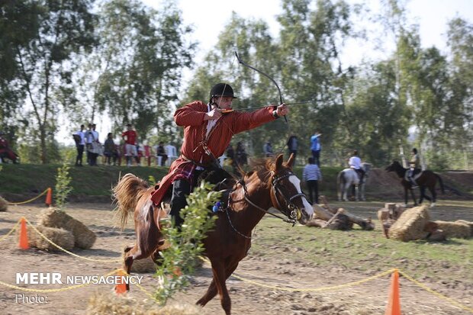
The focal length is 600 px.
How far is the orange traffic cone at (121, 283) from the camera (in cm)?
857.8
